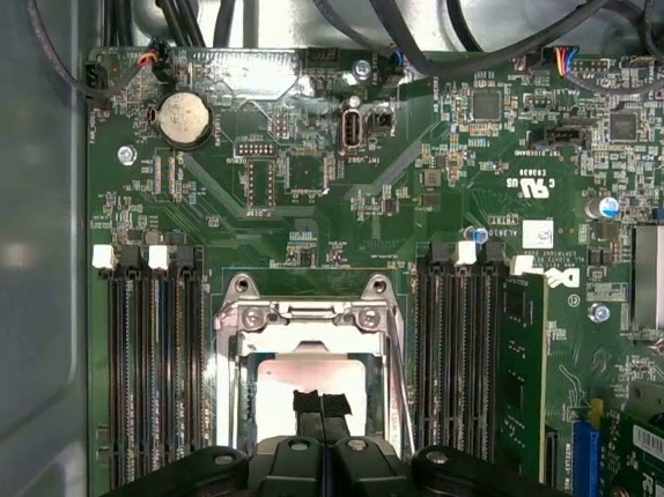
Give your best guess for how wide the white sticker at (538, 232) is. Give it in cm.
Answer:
1.4 centimetres
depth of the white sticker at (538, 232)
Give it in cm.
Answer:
19.1 centimetres
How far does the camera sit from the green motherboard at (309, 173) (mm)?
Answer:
188 millimetres
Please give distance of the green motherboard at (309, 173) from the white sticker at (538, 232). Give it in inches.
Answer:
3.9 inches
